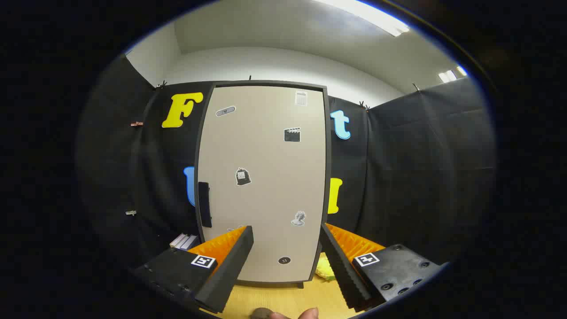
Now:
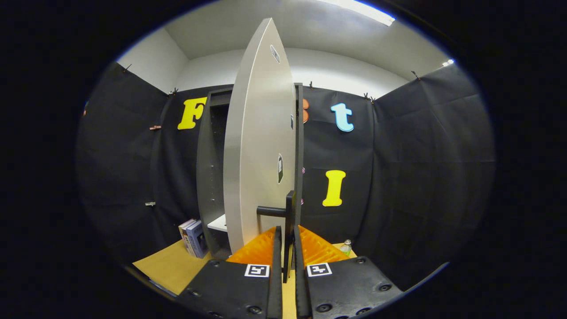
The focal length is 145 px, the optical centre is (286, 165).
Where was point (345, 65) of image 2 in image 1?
[342, 74]
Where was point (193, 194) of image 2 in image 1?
[184, 200]
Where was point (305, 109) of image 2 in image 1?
hidden
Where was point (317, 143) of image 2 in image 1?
hidden
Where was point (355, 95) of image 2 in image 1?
[352, 102]
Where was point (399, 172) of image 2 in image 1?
[393, 179]
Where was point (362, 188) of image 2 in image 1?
[355, 194]
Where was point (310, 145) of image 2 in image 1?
hidden
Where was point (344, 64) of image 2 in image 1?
[342, 73]
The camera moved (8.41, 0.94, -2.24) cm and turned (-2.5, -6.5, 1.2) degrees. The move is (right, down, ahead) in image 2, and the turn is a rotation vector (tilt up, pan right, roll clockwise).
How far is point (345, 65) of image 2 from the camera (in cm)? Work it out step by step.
Same point in image 1: (342, 74)
Lens distortion: too large to triangulate
Estimated depth: about 100.4 cm
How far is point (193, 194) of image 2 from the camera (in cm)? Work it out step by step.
Same point in image 1: (184, 200)
Lens distortion: too large to triangulate
Estimated depth: about 84.6 cm
